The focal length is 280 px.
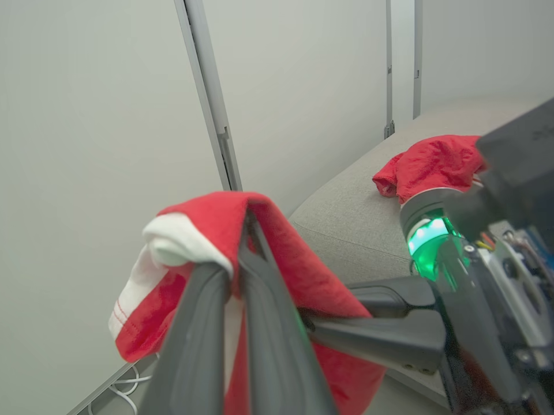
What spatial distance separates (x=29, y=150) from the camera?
0.418 meters

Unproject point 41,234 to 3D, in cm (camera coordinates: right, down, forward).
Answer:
(-42.3, 5.1, 45.4)

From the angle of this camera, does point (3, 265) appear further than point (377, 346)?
Yes

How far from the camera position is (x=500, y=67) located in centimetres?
117.1

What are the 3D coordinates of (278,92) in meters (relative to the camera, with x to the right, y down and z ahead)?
(0.005, -0.360, 0.875)

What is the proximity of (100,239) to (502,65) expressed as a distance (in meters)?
1.526

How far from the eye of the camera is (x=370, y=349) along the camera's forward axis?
0.112m

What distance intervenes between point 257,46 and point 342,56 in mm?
471

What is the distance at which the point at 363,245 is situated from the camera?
48.7 cm

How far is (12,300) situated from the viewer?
435 millimetres

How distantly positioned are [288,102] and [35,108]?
69.8 centimetres

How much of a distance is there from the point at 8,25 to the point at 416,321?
622 mm

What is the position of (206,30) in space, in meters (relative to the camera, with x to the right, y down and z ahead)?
(-0.167, -0.425, 0.642)

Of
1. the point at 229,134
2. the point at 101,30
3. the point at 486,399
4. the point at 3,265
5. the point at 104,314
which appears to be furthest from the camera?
the point at 229,134

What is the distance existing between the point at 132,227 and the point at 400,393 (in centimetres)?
65.0

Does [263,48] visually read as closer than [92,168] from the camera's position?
No

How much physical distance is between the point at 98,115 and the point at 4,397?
22.01 inches

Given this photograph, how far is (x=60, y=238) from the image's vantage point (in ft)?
1.578

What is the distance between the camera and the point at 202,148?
0.701m

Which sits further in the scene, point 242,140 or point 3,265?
point 242,140

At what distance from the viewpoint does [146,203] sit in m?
0.609

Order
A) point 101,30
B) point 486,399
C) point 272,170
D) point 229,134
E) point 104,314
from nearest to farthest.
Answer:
point 486,399
point 101,30
point 104,314
point 229,134
point 272,170

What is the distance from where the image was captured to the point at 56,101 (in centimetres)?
43.6
